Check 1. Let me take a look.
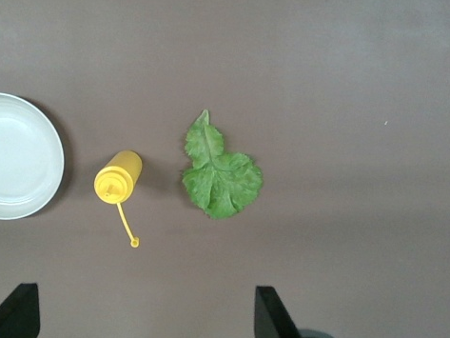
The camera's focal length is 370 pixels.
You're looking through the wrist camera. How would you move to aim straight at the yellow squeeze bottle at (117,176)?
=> 2.1 inches left, 0.4 inches up
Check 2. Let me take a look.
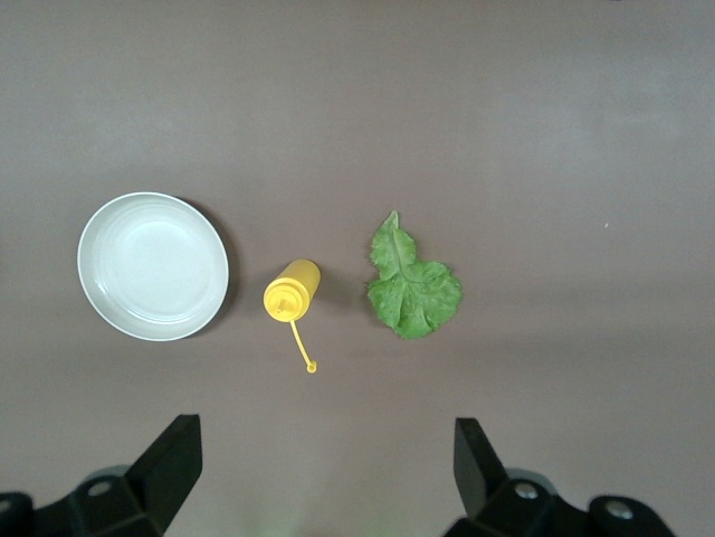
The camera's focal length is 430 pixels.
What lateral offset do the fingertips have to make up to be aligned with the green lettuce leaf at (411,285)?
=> 3.2 inches right
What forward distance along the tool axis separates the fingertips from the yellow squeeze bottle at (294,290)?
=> about 10.9 inches
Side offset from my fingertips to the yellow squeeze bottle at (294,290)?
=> 2.1 inches left
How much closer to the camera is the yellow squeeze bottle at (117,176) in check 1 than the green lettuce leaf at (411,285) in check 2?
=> 5.3 inches
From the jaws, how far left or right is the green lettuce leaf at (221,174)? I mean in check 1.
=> 3.4 inches right
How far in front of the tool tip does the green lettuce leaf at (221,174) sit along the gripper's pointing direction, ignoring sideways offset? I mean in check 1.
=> about 16.1 inches
